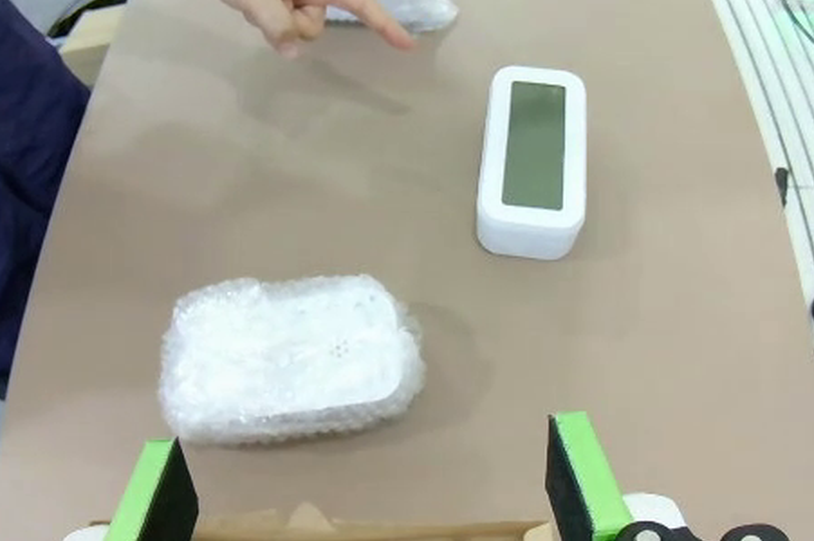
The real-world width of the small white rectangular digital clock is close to 7.0 centimeters.
